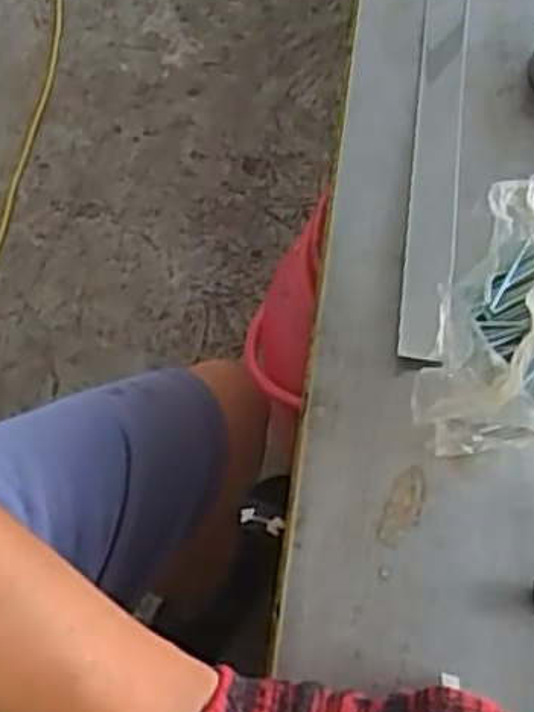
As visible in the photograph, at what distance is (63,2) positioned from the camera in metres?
1.471

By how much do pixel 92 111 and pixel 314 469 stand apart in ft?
3.490

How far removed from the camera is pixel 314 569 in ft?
1.495

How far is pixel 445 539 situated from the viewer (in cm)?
45.8

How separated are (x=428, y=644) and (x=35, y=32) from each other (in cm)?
127.3

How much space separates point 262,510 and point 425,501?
730 millimetres

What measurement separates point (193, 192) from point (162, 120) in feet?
0.457

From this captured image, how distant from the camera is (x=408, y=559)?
1.497 feet

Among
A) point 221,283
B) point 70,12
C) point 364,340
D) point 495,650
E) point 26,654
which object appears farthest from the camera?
point 70,12

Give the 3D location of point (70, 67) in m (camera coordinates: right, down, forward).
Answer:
(-0.310, -0.452, 1.431)

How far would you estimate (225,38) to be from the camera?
1.460 m

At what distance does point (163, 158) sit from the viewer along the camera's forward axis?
4.609ft

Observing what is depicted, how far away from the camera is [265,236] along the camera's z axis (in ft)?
4.339

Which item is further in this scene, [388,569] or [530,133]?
[530,133]

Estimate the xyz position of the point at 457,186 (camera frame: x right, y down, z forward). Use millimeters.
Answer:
(107, -95, 516)

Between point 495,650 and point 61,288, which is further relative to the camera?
point 61,288

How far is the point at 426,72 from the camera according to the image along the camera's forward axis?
1.812 ft

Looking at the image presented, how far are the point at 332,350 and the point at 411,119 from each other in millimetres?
144

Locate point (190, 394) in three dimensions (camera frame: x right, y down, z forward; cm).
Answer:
(-4.8, 2.3, 60.8)

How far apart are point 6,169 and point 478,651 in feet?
3.743

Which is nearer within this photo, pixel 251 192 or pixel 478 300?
pixel 478 300

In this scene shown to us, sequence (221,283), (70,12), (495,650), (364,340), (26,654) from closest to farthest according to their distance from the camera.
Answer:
(26,654), (495,650), (364,340), (221,283), (70,12)

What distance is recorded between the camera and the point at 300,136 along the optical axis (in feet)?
4.520
